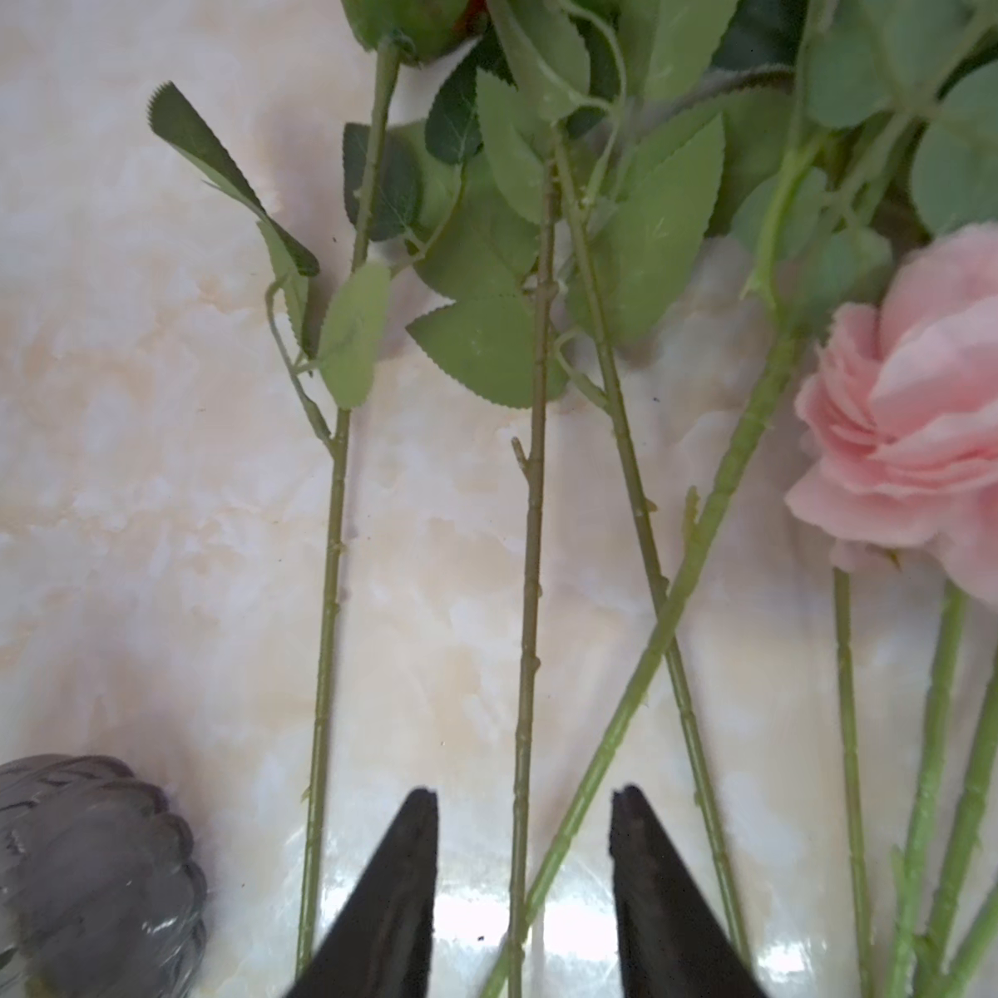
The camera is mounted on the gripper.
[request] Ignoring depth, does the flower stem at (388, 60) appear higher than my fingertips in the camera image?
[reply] yes
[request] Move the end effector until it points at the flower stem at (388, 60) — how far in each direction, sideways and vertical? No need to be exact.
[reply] 4cm left, 12cm up
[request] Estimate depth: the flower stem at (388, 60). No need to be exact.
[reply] 17cm
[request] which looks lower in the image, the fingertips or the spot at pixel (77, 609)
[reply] the fingertips
